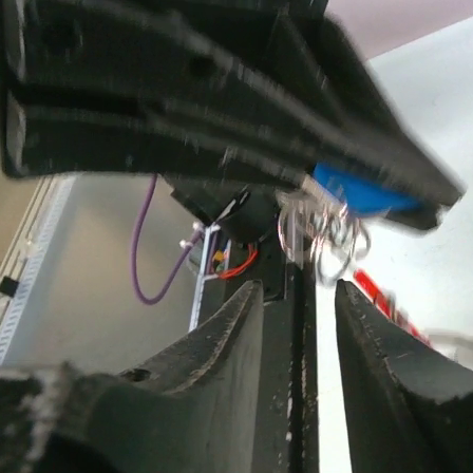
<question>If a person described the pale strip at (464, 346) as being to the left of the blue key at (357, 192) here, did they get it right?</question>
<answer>No</answer>
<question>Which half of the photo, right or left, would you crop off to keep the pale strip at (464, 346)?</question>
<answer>Left</answer>
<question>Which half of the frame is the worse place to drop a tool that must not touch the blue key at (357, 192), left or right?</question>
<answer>Right</answer>
